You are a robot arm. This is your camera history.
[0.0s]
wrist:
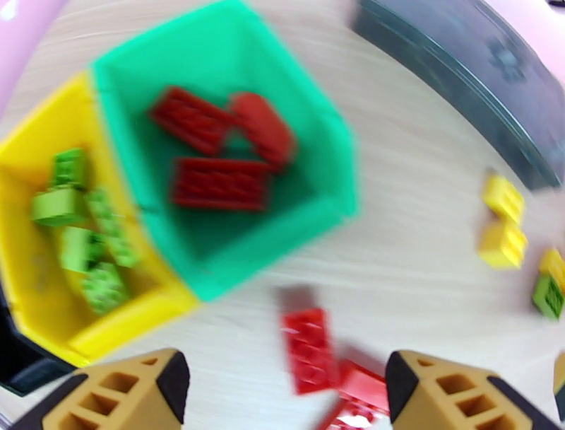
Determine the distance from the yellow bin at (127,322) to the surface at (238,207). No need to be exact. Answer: 109 mm
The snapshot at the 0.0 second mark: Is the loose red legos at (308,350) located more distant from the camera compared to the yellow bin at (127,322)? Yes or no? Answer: Yes
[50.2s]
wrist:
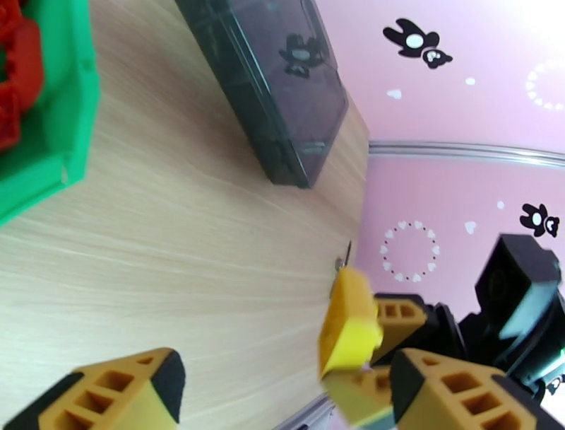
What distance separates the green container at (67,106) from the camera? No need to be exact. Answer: 112 mm
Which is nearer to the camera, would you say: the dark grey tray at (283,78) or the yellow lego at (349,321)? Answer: The yellow lego
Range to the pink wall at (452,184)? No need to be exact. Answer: 730 mm
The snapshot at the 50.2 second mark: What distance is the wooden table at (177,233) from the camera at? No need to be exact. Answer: 255 mm
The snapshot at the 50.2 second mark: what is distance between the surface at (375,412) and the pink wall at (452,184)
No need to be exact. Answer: 768 mm
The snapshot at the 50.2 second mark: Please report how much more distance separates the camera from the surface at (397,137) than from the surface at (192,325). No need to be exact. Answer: 503 mm
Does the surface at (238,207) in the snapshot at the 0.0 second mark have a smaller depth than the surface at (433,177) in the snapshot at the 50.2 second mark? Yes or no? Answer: Yes
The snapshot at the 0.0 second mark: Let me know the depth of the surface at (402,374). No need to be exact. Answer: 77 mm
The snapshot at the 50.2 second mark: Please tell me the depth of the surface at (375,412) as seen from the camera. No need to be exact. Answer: 119 mm
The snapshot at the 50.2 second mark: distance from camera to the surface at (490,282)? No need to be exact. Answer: 134 mm
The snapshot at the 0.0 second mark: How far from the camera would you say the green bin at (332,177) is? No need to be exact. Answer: 187 mm
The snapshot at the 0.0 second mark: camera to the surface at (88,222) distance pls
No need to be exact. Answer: 200 mm
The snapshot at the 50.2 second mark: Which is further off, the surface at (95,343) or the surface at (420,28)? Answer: The surface at (420,28)
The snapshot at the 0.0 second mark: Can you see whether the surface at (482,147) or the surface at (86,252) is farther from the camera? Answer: The surface at (482,147)
